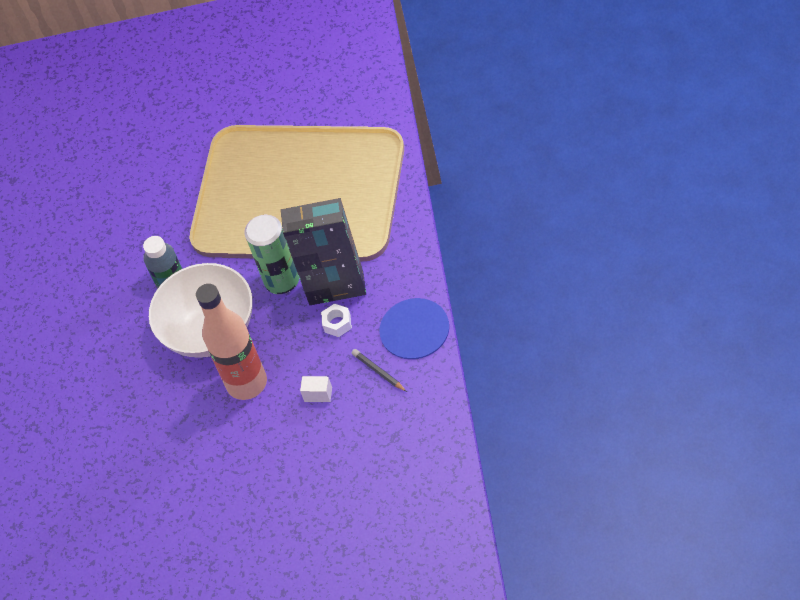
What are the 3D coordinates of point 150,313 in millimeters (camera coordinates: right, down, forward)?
(-355, 19, 2596)

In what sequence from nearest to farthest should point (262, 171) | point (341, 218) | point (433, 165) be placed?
point (341, 218) → point (262, 171) → point (433, 165)

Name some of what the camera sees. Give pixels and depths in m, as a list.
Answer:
- box [323, 251]: 2.525 m
- tray [297, 177]: 2.759 m

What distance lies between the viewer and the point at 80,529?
249.1 cm

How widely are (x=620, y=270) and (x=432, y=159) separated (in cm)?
41.2

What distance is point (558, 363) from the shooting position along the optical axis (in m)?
3.226

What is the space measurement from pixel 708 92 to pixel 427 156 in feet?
1.850

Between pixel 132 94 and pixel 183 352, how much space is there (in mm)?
547

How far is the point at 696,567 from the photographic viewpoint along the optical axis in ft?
9.771

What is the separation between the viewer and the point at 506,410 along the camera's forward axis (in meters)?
3.191

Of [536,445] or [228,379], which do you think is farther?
[536,445]

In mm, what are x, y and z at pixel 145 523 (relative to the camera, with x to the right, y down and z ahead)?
(-346, 304, 2481)

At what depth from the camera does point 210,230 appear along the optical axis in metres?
2.730

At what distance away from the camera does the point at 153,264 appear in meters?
2.626

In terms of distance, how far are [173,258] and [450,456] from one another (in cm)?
50.9

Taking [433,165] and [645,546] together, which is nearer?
[645,546]

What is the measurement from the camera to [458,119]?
355.8 centimetres

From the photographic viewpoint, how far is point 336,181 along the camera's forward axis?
2.743 meters
